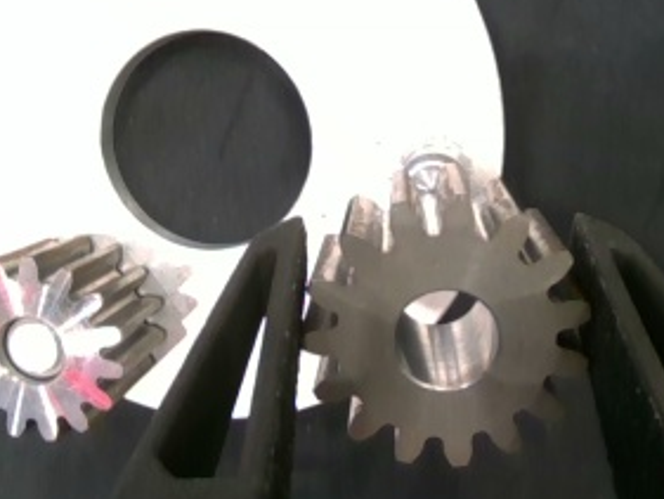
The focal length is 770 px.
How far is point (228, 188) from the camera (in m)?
0.187
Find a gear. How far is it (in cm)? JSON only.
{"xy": [414, 367], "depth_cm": 11.0}
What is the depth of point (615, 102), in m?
0.174
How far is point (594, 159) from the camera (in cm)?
17.7
